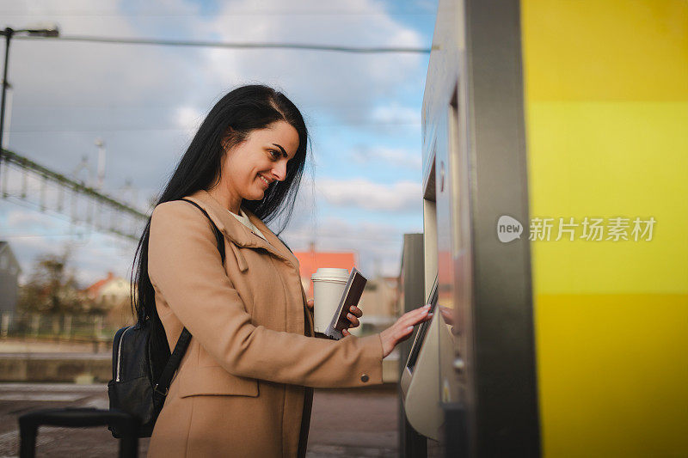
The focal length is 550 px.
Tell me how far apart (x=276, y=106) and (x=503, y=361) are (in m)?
1.09

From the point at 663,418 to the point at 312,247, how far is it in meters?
31.2

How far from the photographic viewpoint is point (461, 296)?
0.99 meters

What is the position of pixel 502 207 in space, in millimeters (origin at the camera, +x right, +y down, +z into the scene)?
(267, -36, 926)

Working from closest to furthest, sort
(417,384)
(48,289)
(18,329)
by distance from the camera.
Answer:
(417,384) < (18,329) < (48,289)

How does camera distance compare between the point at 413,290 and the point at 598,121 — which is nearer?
the point at 598,121

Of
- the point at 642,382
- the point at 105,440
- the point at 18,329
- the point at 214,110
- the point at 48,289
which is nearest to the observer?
the point at 642,382

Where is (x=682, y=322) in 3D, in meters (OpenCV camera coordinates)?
(0.55, 0.15, 0.90)

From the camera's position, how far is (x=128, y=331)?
5.05 feet

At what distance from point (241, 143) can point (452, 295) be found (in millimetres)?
857

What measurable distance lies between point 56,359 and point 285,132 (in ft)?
33.7

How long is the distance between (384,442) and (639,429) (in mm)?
4861

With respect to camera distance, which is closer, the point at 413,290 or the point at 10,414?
the point at 413,290

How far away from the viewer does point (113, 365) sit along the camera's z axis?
4.84 feet

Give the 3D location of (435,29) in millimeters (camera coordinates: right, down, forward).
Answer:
(250, -545, 1504)

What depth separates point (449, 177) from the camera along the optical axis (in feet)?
3.63

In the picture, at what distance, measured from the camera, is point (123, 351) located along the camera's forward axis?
1.50m

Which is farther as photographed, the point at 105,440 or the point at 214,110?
the point at 105,440

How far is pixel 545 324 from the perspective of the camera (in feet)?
2.99

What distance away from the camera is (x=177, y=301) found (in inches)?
51.1

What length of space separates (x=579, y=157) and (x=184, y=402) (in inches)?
41.6

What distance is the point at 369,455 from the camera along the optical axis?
4.91m

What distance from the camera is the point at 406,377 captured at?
158 cm
